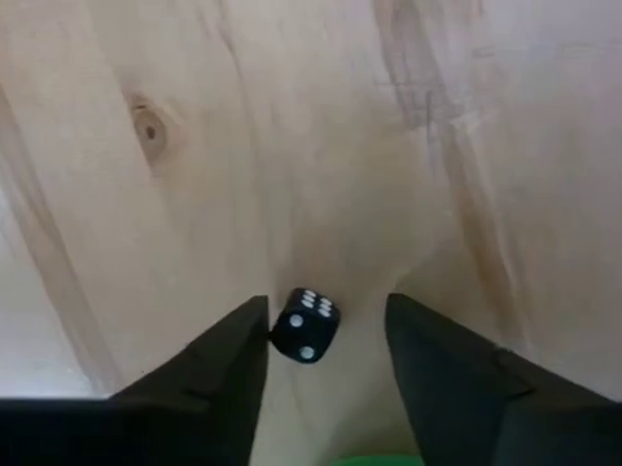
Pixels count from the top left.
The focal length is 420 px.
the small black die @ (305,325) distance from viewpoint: 95 mm
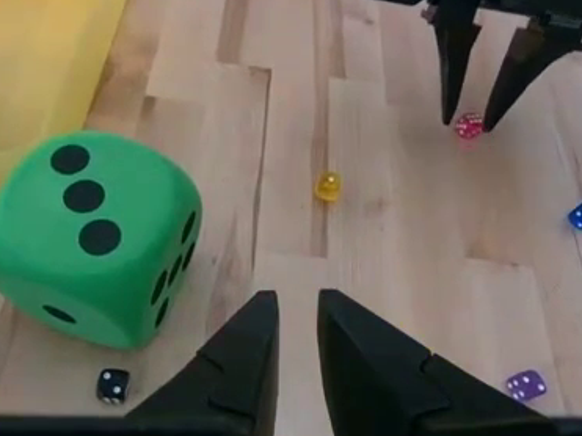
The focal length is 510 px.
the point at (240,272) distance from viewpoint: 287 mm
